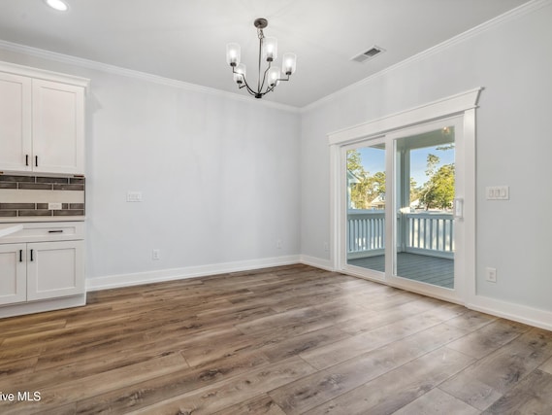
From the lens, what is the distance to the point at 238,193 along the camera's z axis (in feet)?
14.5

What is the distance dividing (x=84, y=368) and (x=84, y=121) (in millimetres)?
2548

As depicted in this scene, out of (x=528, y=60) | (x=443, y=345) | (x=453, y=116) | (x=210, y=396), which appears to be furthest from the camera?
(x=453, y=116)

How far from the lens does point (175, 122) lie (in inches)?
152

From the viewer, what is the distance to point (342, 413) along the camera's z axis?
4.56 feet

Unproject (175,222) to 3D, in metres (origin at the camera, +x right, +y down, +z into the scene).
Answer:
(-1.43, 0.21, 3.86)

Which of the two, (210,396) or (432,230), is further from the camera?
(432,230)

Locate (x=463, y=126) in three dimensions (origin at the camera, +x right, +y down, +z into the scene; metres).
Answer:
(1.92, -0.83, 2.97)

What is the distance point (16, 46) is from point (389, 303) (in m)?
4.86

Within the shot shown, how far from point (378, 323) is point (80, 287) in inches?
115

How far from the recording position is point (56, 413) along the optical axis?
1.32 meters

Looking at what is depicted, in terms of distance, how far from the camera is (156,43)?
9.67ft

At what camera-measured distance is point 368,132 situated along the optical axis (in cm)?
390

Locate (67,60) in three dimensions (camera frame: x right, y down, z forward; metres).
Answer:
(-2.46, -1.72, 3.16)

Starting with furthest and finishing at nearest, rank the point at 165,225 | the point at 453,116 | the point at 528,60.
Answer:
the point at 165,225
the point at 453,116
the point at 528,60

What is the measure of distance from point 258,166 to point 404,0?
2826 mm

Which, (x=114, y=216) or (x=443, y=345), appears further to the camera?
(x=114, y=216)

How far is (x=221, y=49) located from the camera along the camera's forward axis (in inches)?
122

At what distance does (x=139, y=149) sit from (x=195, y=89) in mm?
1200

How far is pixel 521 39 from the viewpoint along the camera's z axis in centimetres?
258

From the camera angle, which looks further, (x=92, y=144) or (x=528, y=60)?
(x=92, y=144)

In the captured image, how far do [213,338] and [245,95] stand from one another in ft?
11.8

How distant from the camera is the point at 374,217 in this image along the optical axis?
4041 millimetres
